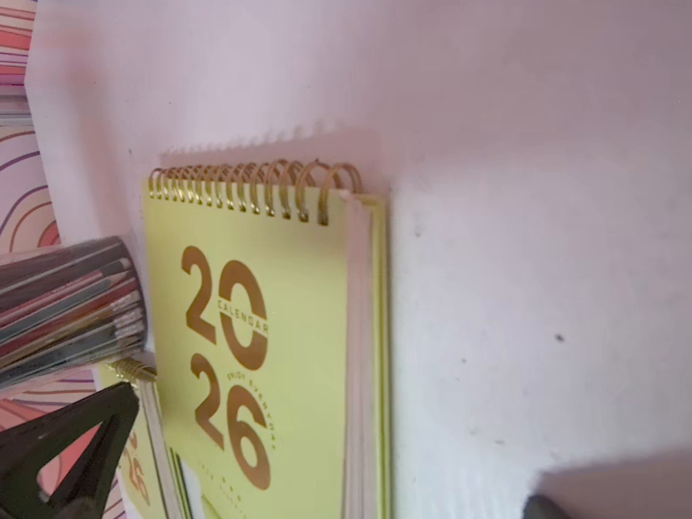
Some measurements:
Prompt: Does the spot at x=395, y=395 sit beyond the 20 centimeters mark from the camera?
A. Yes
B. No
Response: B

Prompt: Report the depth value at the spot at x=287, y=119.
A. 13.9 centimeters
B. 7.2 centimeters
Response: A

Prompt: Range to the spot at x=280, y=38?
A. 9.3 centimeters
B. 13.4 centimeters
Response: B

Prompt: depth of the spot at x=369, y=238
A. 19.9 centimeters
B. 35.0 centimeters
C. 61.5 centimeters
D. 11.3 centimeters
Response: D

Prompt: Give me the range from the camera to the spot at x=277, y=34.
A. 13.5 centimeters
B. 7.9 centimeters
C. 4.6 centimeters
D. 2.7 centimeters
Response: A

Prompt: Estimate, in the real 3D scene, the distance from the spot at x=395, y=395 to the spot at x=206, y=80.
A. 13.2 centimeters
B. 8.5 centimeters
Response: A

